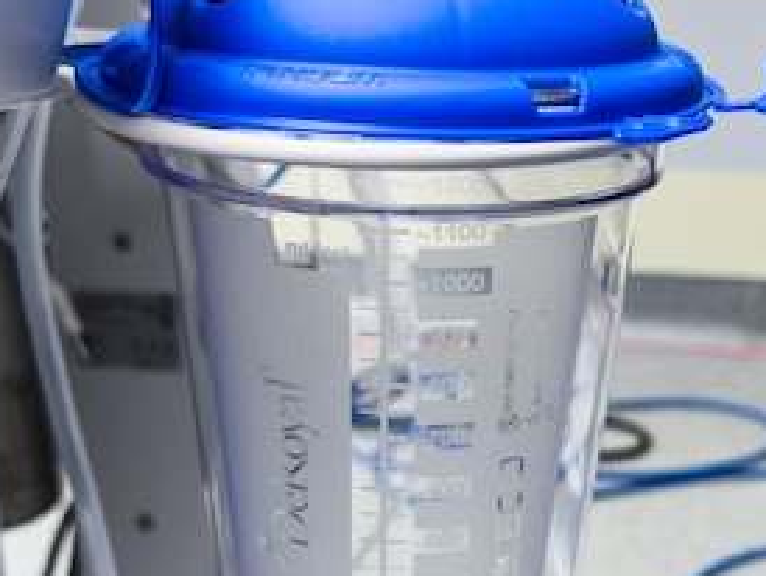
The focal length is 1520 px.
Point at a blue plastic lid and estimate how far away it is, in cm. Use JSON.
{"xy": [401, 40], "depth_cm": 30.8}
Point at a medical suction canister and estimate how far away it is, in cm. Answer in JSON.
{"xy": [403, 275], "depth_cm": 34.7}
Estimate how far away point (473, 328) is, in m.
0.35
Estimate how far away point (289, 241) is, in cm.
34.8
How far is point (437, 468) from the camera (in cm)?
35.9
